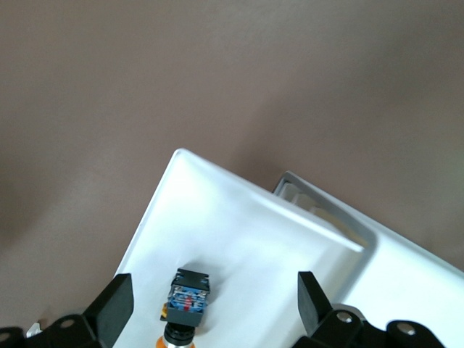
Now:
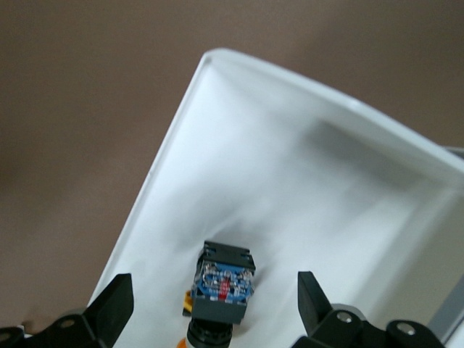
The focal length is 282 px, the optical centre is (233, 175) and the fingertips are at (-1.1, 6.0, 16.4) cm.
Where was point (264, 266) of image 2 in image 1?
[219, 286]
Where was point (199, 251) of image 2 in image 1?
[173, 276]
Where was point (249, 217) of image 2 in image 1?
[209, 253]
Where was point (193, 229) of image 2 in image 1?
[170, 260]
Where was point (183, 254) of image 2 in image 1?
[163, 277]
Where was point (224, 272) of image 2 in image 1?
[188, 292]
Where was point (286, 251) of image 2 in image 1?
[234, 277]
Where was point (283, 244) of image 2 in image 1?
[233, 272]
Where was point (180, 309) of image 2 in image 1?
[159, 315]
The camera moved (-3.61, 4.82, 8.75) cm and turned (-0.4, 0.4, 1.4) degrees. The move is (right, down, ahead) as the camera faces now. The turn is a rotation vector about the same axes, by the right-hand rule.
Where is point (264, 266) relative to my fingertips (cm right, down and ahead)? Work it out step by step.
Same point in image 1: (219, 286)
Lens distortion: small
With the camera's turn undone = (219, 286) rotated by (0.4, -0.4, -1.4) degrees = (220, 284)
Shift in x = 220 - 264 = -44 px
Pixels from centre = 220 - 233 = -13 px
Depth = (focal length × move right - pixels from centre × move ahead) / shift = (282 × (-3.61) - (-13) × 8.75) / (-44) = (-1018.02 - (-113.75)) / (-44) = -904.27 / (-44) = 20.6 cm
Right of the camera = (x - centre x) × depth / focal length = (264 - 233) × 20.6 / 282 = 2.3 cm
Down from the camera = (y - centre y) × depth / focal length = (266 - 175) × 20.6 / 282 = 6.6 cm
Offset = (right, down, depth) - fingertips = (2.3, 6.6, 20.6) - (-1.1, 6.0, 16.4) = (3.4, 0.6, 4.2) cm
Between the fingers? no
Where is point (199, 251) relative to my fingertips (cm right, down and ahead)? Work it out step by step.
Same point in image 1: (173, 276)
Lens distortion: small
With the camera's turn undone = (173, 276) rotated by (0.4, -0.4, -1.4) degrees = (174, 275)
Shift in x = 174 - 199 = -25 px
Pixels from centre = 174 - 233 = -59 px
Depth = (focal length × move right - pixels from centre × move ahead) / shift = (282 × (-3.61) - (-59) × 8.75) / (-25) = (-1018.02 - (-516.25)) / (-25) = -501.77 / (-25) = 20.1 cm
Right of the camera = (x - centre x) × depth / focal length = (199 - 233) × 20.1 / 282 = -2.4 cm
Down from the camera = (y - centre y) × depth / focal length = (251 - 175) × 20.1 / 282 = 5.4 cm
Offset = (right, down, depth) - fingertips = (-2.4, 5.4, 20.1) - (-1.1, 6.0, 16.4) = (-1.3, -0.6, 3.7) cm
Between the fingers? no
